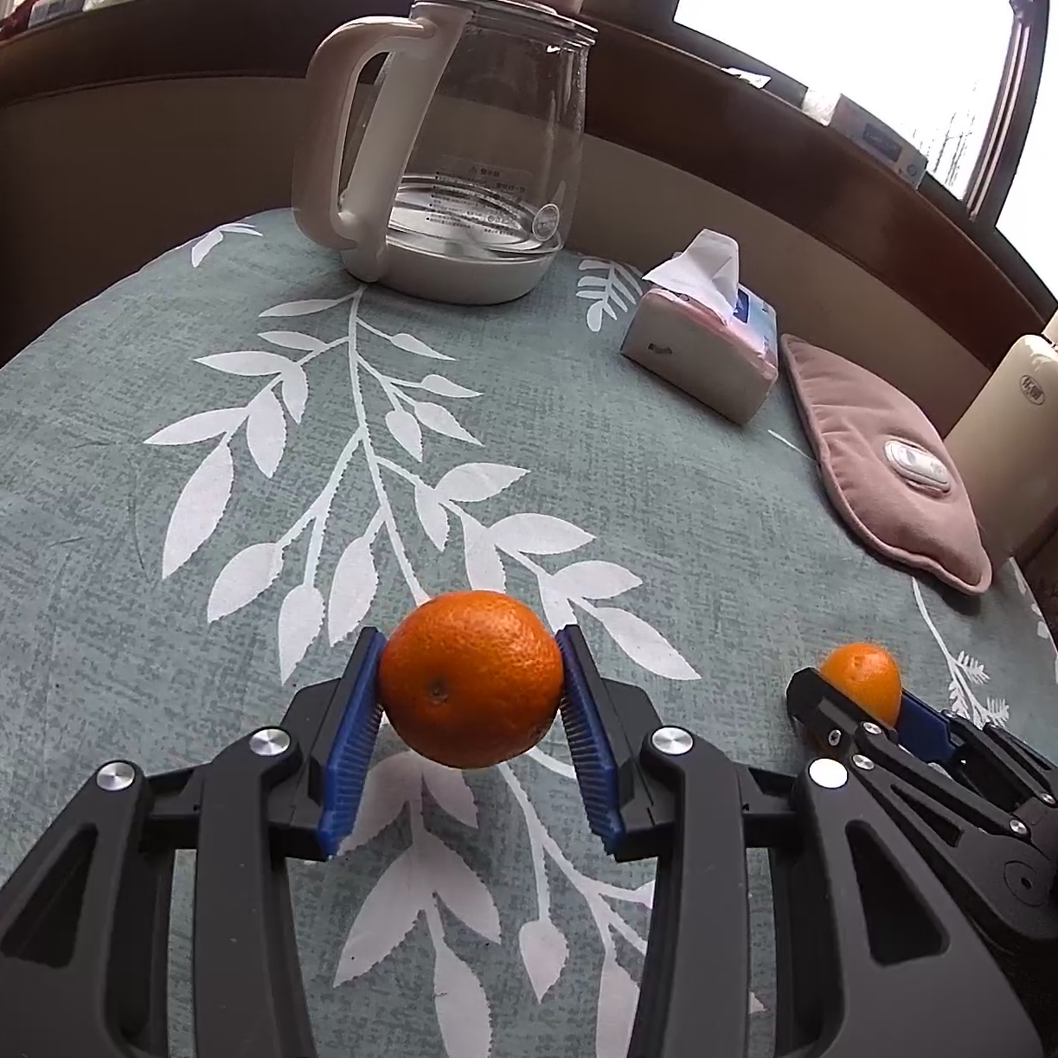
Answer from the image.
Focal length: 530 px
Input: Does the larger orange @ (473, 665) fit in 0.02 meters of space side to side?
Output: no
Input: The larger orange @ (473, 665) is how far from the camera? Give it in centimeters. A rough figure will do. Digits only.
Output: 10
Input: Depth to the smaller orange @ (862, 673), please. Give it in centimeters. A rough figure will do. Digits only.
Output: 14
